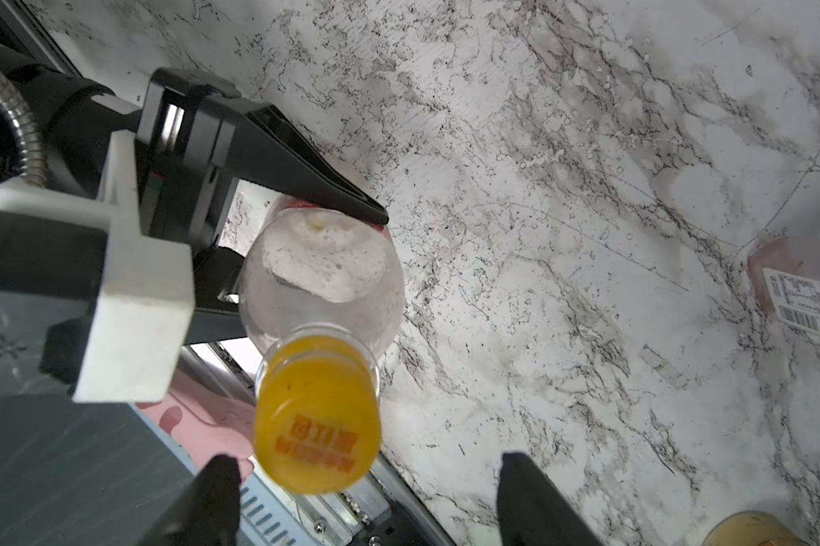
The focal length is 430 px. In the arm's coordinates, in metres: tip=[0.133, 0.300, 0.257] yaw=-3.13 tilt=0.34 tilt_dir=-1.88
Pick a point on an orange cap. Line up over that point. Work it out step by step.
Orange cap: at (317, 439)
Where the gripper would land: (377, 483)
Gap right in the image ≈ -0.013 m
Gap up in the image ≈ 0.011 m
Image right, in the arm's axes = (cos(yaw), sin(yaw)) = (cos(-3.13), sin(-3.13)) = (-1.000, -0.012)
Image up, in the arm's axes = (-sin(yaw), cos(yaw)) = (0.012, -1.000)
Move = gap right · image right + gap up · image up = -0.013 · (-1.000, -0.012) + 0.011 · (0.012, -1.000) = (0.013, -0.011) m
Target = tip + move = (0.133, 0.300) + (0.013, -0.011) = (0.146, 0.289) m
Distance to move = √(0.013² + (-0.011)²) = 0.017 m
Lined up already (within 0.02 m)? 0.017 < 0.02, so yes
